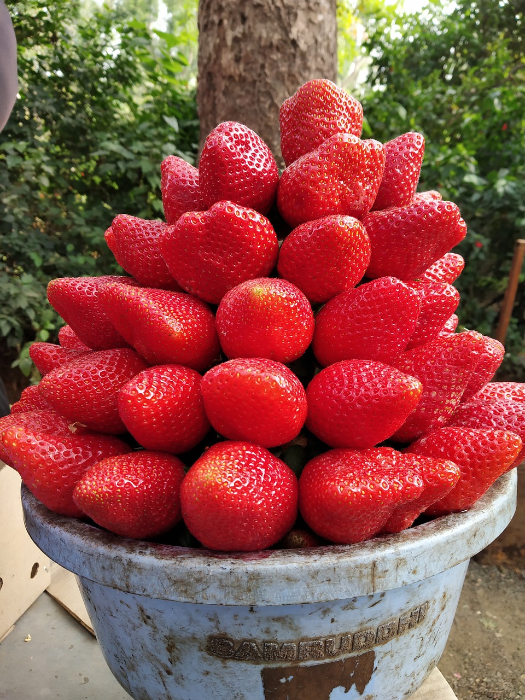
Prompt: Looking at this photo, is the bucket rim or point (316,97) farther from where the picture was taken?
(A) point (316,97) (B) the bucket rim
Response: A

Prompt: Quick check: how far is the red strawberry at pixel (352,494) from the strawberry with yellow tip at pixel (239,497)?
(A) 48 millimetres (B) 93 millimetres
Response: A

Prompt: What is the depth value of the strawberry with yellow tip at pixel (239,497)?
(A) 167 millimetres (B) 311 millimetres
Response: B

